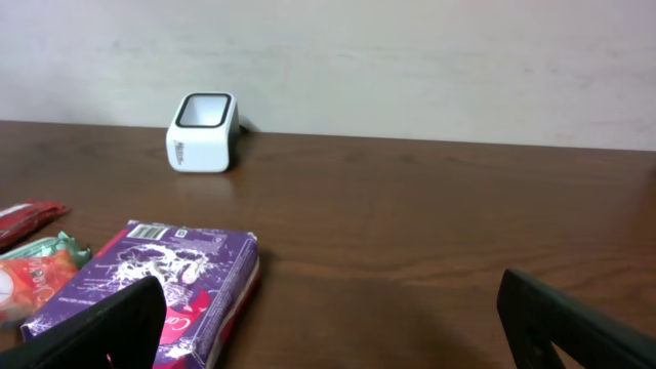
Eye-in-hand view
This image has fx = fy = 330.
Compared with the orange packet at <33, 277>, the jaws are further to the right in the image.
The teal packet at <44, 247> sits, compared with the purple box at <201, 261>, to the left in the photo.
